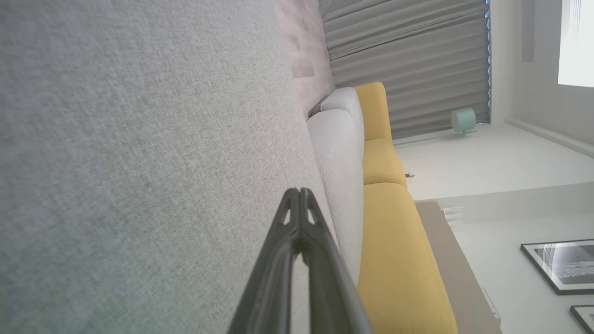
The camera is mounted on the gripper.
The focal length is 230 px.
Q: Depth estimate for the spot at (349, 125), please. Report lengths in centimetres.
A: The spot at (349, 125) has a depth from the camera of 129 centimetres.
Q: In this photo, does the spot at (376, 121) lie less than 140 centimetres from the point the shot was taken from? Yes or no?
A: no
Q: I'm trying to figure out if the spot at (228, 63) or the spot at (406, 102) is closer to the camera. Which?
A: In this photo, of the spot at (228, 63) and the spot at (406, 102), the one closer to the camera is the spot at (228, 63).
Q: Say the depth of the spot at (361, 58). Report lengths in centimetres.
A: The spot at (361, 58) lies at roughly 326 centimetres from the camera.
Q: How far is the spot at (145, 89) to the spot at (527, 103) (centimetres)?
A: distance from the spot at (145, 89) to the spot at (527, 103) is roughly 412 centimetres
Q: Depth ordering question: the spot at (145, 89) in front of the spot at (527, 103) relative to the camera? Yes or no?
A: yes
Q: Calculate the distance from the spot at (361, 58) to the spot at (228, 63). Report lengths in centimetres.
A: The distance separating the spot at (361, 58) and the spot at (228, 63) is roughly 362 centimetres.
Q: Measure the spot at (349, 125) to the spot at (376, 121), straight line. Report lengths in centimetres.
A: From the spot at (349, 125) to the spot at (376, 121) it is 164 centimetres.
